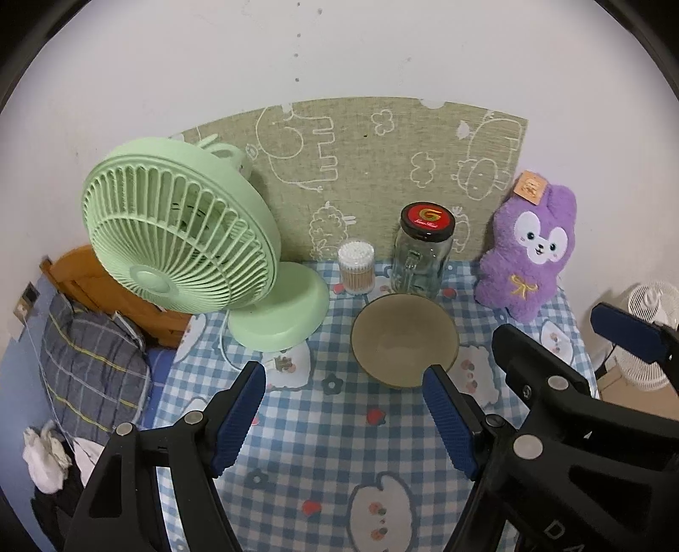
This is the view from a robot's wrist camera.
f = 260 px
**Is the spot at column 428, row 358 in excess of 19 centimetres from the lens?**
yes

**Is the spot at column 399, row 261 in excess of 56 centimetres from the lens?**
no

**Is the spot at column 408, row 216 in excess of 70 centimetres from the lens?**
no

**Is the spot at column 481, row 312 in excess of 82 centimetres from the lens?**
no

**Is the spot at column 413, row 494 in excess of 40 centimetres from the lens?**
no

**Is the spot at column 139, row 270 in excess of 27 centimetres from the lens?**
no

